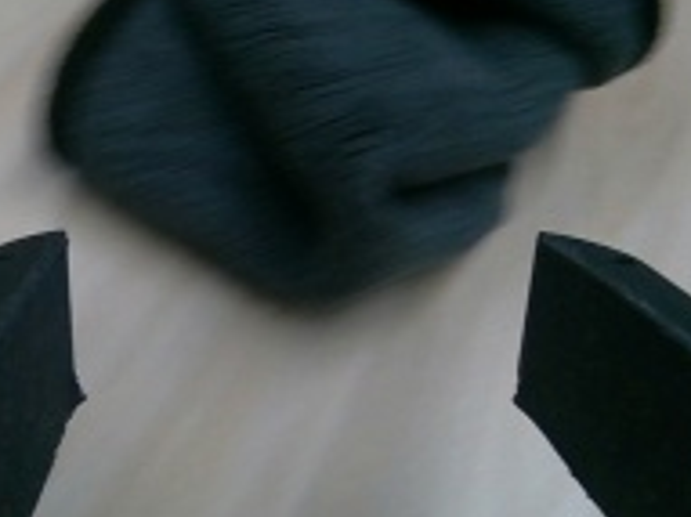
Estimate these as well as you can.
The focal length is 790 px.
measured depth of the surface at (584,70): 19.7 cm
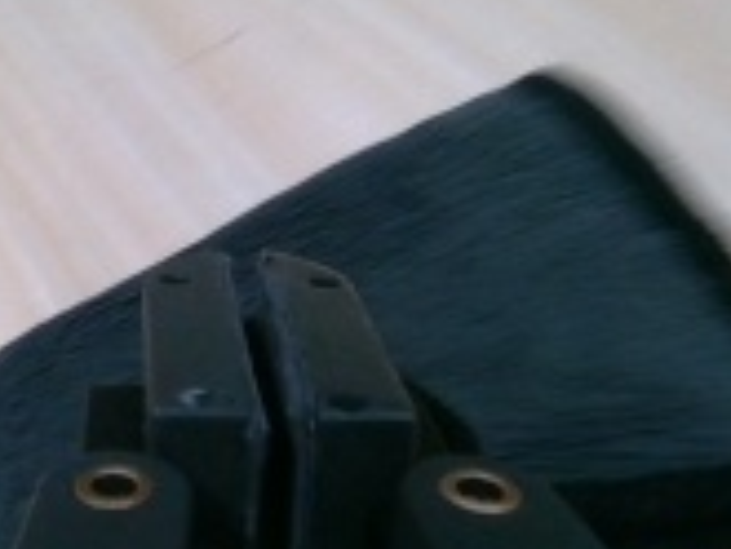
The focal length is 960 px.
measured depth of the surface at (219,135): 19.6 cm
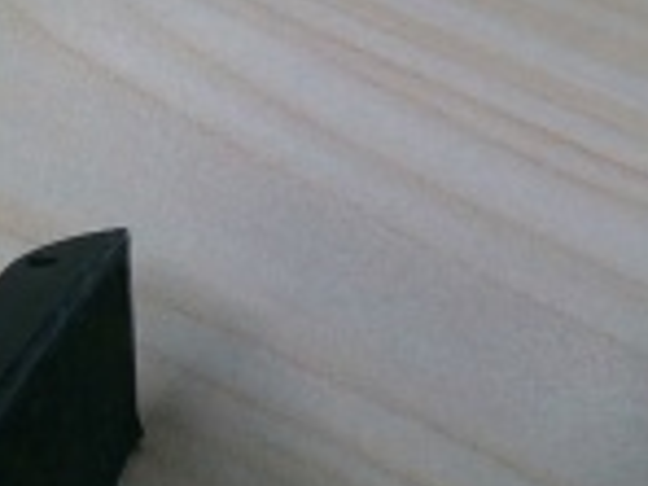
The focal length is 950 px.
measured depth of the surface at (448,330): 11.0 cm
